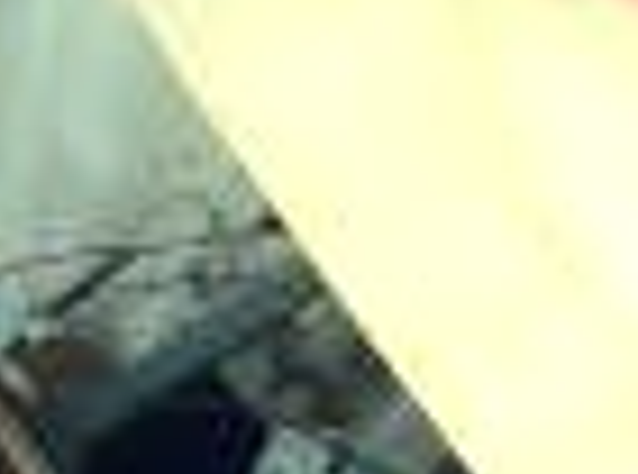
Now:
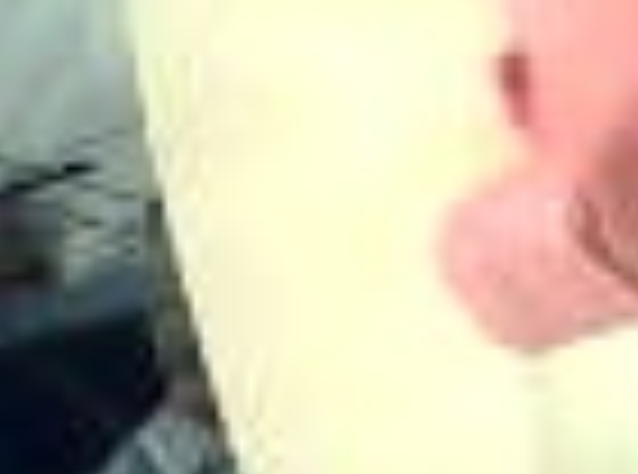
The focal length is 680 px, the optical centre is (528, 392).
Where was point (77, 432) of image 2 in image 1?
out of view
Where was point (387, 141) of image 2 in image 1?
[414, 0]
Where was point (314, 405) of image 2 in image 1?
[428, 244]
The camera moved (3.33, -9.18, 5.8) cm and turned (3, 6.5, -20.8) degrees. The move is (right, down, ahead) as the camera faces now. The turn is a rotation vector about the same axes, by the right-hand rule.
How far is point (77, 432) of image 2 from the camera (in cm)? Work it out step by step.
In image 1: out of view, so can't triangulate
Depth ≈ 166.2 cm
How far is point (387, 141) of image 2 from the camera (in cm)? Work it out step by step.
In image 1: (414, 0)
Lens distortion: too large to triangulate
Depth ≈ 24.9 cm
